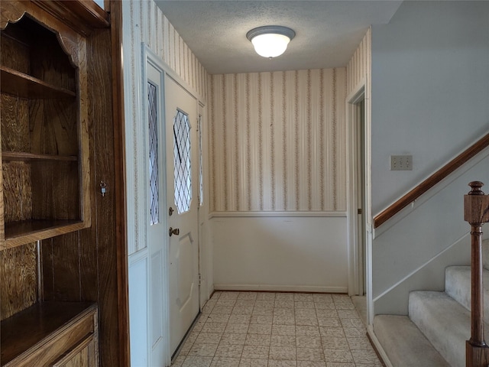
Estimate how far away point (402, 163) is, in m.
2.541
